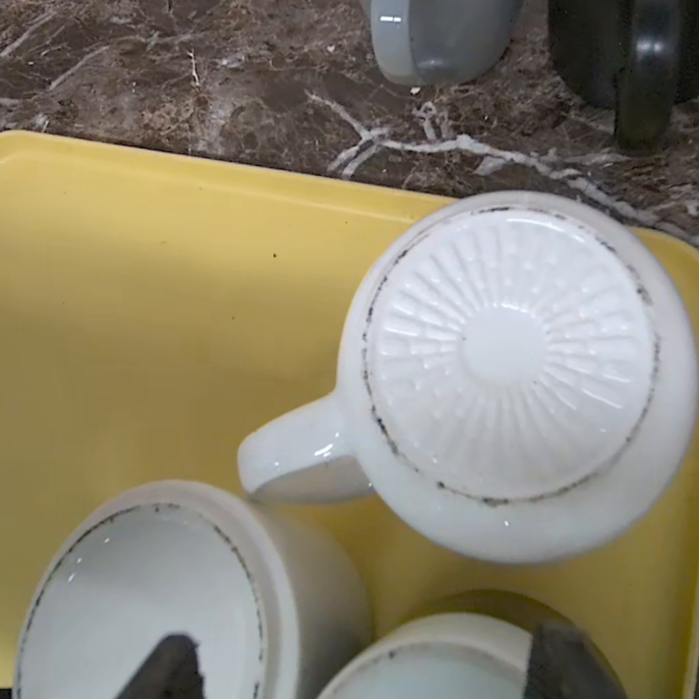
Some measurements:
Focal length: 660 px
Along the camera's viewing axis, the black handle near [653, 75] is 21.1 centimeters out.
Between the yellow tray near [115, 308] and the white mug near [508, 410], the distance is 21.4 centimeters.
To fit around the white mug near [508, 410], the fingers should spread 8.8 centimeters.
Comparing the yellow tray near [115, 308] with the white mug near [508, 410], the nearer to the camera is the white mug.
